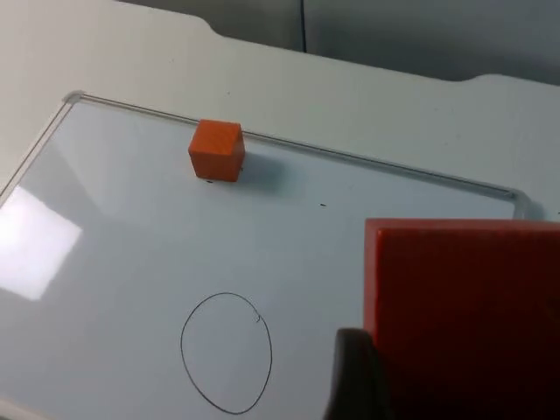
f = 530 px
sensor-to-surface at (219, 360) distance: 51.9 cm.
lens-to-surface at (238, 166) distance: 62.2 cm.
depth to the surface at (305, 164): 63.4 cm.
camera-to-surface at (552, 172) distance: 60.7 cm.
measured depth of the surface at (184, 141): 66.9 cm.
the surface at (206, 365) depth: 51.8 cm.
the surface at (296, 383) depth from viewpoint: 50.2 cm.
